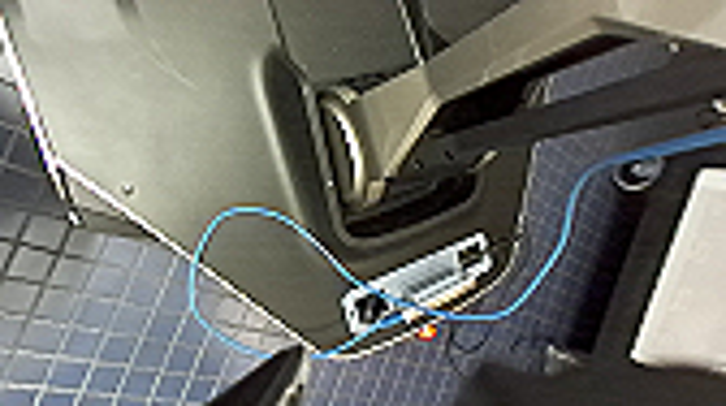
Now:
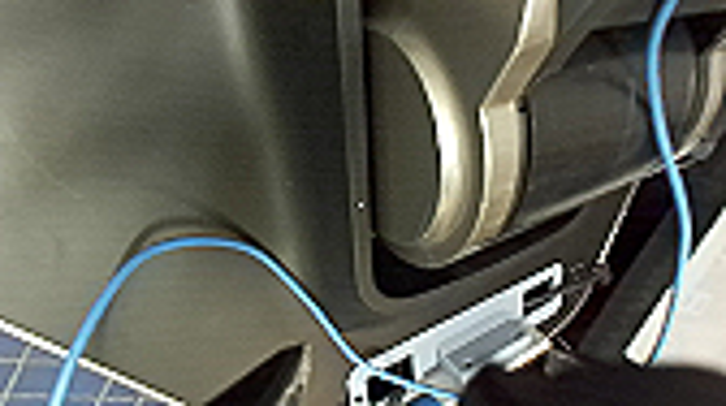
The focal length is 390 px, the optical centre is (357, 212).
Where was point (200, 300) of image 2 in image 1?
[256, 239]
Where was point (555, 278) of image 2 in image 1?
[481, 243]
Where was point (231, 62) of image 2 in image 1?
[265, 125]
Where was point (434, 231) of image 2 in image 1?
[358, 181]
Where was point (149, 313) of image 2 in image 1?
[233, 243]
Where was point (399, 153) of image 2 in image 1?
[340, 151]
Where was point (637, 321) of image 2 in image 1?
[634, 325]
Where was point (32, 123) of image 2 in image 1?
[189, 156]
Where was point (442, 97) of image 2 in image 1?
[348, 122]
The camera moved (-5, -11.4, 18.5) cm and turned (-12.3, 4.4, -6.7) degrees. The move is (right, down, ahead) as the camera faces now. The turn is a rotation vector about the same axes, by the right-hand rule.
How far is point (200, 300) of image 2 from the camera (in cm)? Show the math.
Match in image 1: (256, 239)
Lens distortion: small
With the camera's turn undone = (256, 239) rotated by (12.3, -4.4, 6.7) degrees = (224, 140)
Parallax in y = 140 - 300 = -160 px
Pixels from centre = 140 - 212 = -72 px
Depth = (focal length * move down - pixels from centre * move ahead) / parallax = (390 * (-11.4) - (-72) * 18.5) / (-160) = (-4446 - (-1332)) / (-160) = -3114 / (-160) = 19.5 cm
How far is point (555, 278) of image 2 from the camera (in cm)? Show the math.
Match in image 1: (481, 243)
Lens distortion: small
With the camera's turn undone = (481, 243) rotated by (12.3, -4.4, 6.7) degrees = (449, 172)
Parallax in x = 449 - 555 = -106 px
Pixels from centre = 449 - 357 = 92 px
Depth = (focal length * move right - pixels from centre * move ahead) / parallax = (390 * (-5) - 92 * 18.5) / (-106) = (-1950 - 1702) / (-106) = -3652 / (-106) = 34.5 cm
